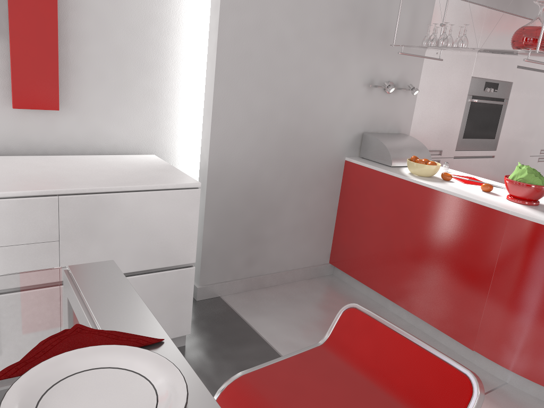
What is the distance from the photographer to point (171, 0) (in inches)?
98.3

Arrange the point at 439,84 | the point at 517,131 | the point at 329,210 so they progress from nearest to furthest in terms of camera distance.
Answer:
the point at 329,210, the point at 439,84, the point at 517,131

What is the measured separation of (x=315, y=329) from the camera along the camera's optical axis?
2716mm

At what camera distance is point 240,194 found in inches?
112

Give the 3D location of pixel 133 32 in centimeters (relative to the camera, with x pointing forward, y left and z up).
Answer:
(244, 72, 89)

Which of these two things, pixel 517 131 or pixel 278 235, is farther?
pixel 517 131

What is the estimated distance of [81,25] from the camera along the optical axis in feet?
7.55

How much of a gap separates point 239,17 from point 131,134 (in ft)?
2.82

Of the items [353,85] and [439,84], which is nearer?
[353,85]

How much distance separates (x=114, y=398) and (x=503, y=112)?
14.1 feet

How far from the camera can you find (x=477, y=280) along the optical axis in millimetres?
2465

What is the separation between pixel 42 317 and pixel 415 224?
7.75 ft

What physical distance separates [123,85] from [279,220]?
4.11 feet

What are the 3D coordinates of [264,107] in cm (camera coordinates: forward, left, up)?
(276, 5, 56)

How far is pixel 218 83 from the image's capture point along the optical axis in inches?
101

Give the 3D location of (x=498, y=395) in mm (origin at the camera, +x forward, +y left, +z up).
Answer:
(2316, -1111, -942)

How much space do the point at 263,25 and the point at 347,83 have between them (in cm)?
73

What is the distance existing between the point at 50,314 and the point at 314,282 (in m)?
2.66

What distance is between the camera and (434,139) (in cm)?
370

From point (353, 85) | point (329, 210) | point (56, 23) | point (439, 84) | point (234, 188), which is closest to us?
point (56, 23)

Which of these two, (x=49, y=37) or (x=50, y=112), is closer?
(x=49, y=37)

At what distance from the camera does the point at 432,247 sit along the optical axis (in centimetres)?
269

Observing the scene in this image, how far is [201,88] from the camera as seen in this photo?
2.74 m
